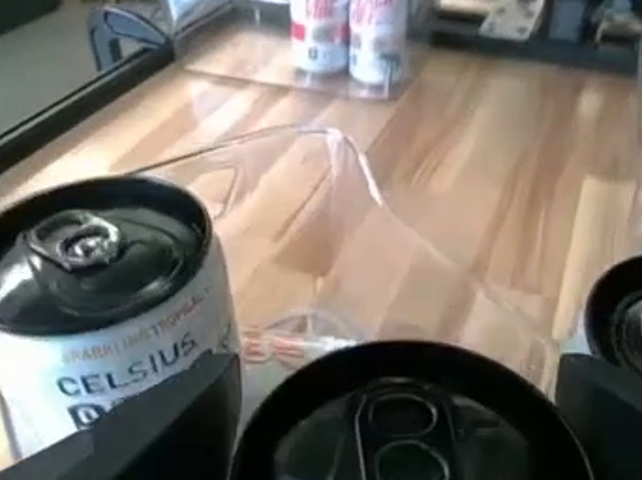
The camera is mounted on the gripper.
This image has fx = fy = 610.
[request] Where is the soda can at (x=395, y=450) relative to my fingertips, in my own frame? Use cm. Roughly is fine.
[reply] left 0 cm, down 1 cm, back 1 cm
